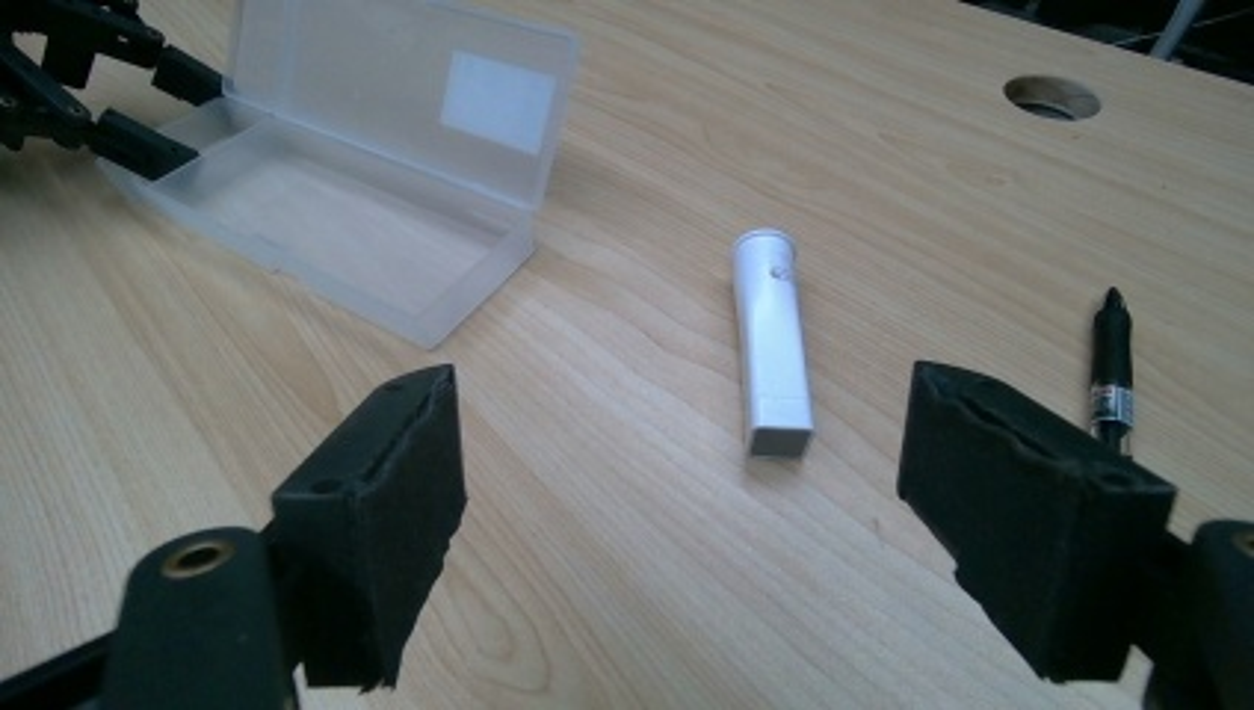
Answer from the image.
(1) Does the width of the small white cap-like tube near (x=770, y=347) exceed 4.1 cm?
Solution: No.
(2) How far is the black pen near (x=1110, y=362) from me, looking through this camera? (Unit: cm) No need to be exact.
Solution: Roughly 22 cm.
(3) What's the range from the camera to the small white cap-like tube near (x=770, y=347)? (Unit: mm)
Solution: Roughly 214 mm.
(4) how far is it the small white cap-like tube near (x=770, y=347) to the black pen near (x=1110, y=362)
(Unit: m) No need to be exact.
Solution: Roughly 0.12 m.
